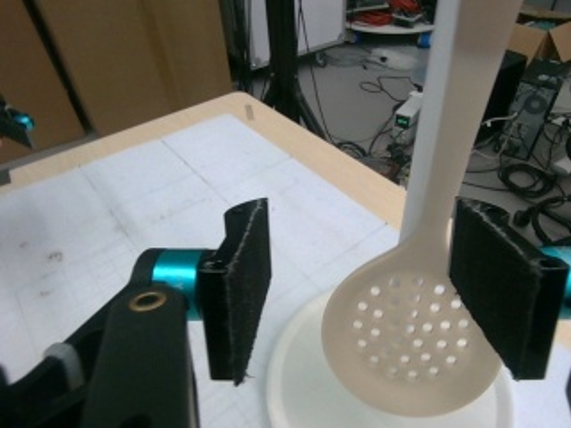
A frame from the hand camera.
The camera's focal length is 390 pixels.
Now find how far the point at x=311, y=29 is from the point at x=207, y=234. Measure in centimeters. 245 cm
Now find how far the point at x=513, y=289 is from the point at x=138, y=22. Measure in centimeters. 212 cm
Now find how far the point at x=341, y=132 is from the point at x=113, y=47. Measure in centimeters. 113 cm
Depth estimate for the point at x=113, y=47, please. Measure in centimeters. 184 cm
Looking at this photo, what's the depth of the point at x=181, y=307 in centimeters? 7 cm
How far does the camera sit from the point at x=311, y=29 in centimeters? 258 cm
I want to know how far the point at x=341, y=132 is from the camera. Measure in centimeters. 197 cm
